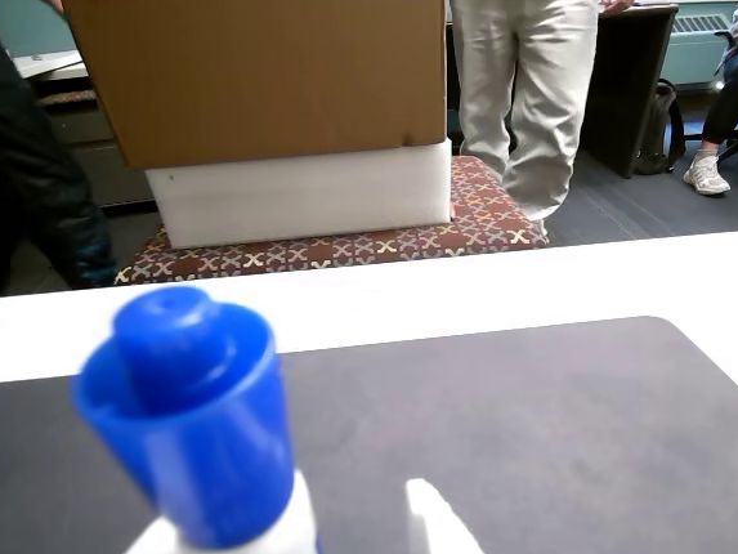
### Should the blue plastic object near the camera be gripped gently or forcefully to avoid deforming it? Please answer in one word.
Gently

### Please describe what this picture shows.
The picture shows a blue plastic object in the foreground before a white table with a dark grey mat, with a brown box above a white block on a patterned seat and several partly visible people in the background.

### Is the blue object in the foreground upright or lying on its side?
The blue object is upright, with a slight tilt in the view.

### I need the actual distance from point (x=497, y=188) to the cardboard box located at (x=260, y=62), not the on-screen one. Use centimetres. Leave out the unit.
41.3

